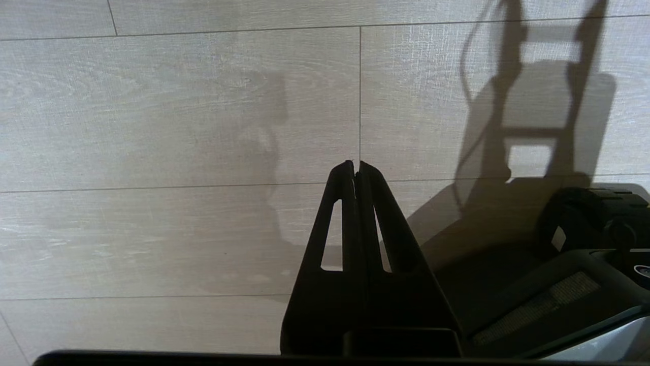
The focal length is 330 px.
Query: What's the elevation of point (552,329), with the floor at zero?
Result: 22.5 centimeters
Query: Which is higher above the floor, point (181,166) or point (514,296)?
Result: point (514,296)
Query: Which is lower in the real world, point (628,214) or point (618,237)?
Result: point (628,214)
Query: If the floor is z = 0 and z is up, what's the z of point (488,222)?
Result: 0.0 centimeters
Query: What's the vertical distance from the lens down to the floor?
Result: 42.4 centimeters
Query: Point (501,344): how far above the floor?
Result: 21.2 centimeters
